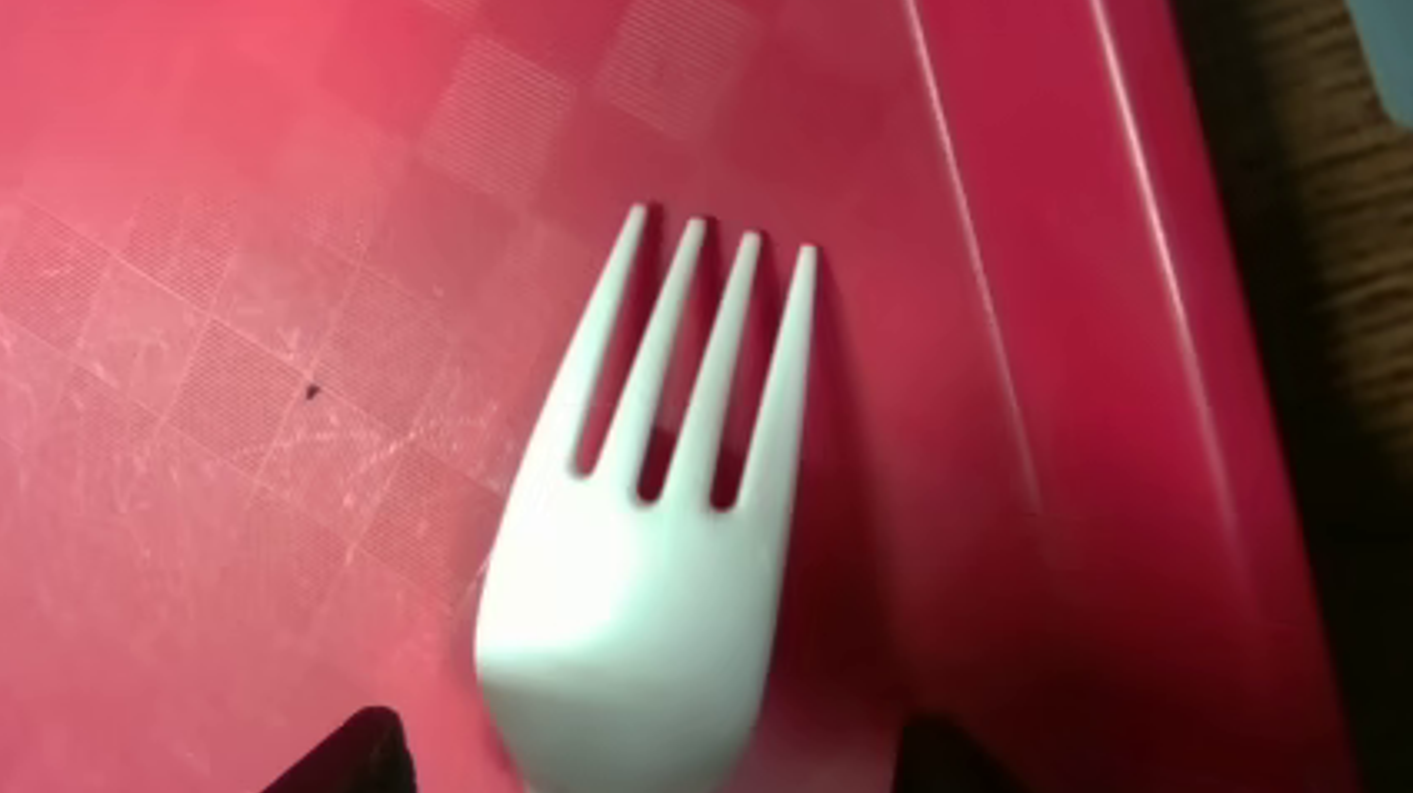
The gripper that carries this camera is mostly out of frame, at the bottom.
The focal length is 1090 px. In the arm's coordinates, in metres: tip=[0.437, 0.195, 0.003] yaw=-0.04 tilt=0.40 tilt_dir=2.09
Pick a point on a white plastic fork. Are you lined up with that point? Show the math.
White plastic fork: at (648, 534)
Going straight down, the gripper lands at: (650, 760)
Offset right in the picture ≈ -0.001 m
Offset up in the picture ≈ 0.021 m
Picture right, in the arm's axes = (cos(yaw), sin(yaw)) = (cos(-0.04), sin(-0.04)) = (0.999, -0.040)
Picture up, in the arm's axes = (-sin(yaw), cos(yaw)) = (0.040, 0.999)
Move = offset right × picture right + offset up × picture up = -0.001 × (0.999, -0.040) + 0.021 × (0.040, 0.999) = (0.000, 0.021) m
New position = tip + move = (0.437, 0.195) + (0.000, 0.021) = (0.437, 0.216) m
Distance to move = √(0.000² + 0.021²) = 0.021 m
Lined up (within 0.02 m)? 0.021 ≥ 0.02, so no
